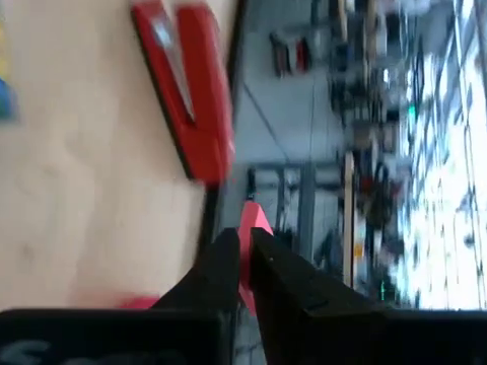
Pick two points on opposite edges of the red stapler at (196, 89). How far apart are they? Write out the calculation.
Real size ≈ 15.1 cm
Endpoints: (175, 24), (225, 179)
Size in pixels = √((225 - 175)² + (179 - 24)²) = 163 px
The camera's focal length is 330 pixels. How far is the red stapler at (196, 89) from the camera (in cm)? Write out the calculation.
Depth = focal length × real size / size in pixels = 330 × 15.1 / 163 = 30.6 cm
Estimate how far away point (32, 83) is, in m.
0.20
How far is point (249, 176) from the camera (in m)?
2.74
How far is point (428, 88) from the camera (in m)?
3.17
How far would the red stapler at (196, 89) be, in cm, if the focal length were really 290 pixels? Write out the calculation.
Depth = focal length × real size / size in pixels = 290 × 15.1 / 163 = 26.9 cm
